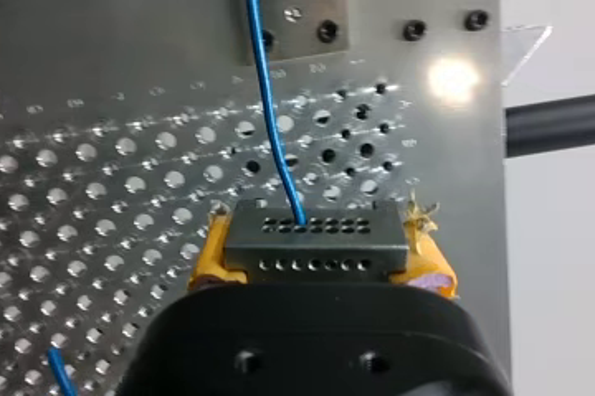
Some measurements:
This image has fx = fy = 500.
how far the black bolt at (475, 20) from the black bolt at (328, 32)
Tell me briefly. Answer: The distance is about 7.8 cm.
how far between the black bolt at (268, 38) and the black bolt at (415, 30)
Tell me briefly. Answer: About 7.7 cm.
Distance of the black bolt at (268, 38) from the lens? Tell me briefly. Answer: It's roughly 26.0 cm from the lens.
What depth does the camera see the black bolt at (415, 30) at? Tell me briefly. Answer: Close to 26.3 cm.
